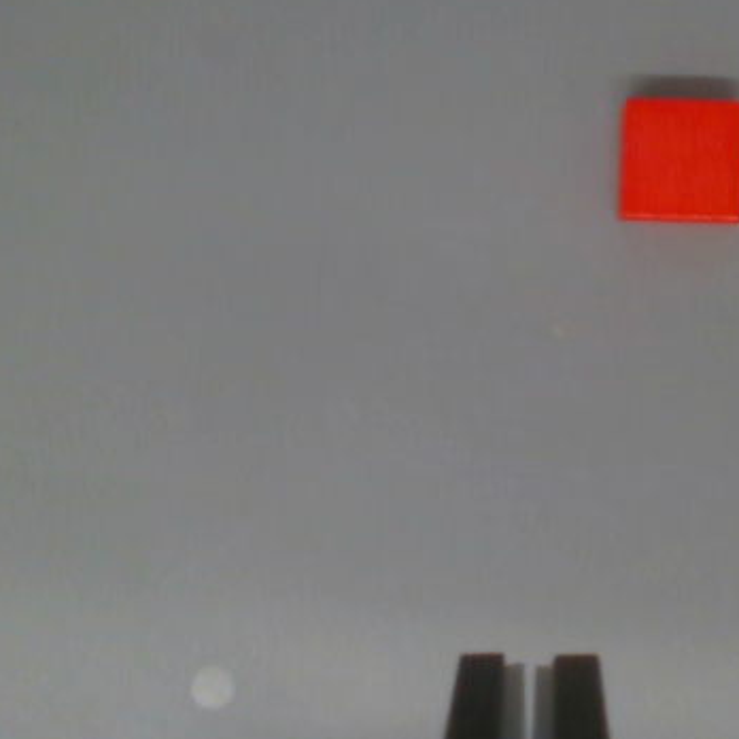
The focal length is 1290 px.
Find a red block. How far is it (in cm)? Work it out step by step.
Location: (682, 168)
Endpoints: (681, 219), (686, 100)
Size in pixels = √((686 - 681)² + (219 - 100)²) = 119 px
Actual size ≈ 4.3 cm
Depth = focal length · actual size / size in pixels = 1290 · 4.3 / 119 = 46.6 cm
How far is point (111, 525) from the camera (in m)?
0.472
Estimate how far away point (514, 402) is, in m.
0.476
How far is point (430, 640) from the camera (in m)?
0.468
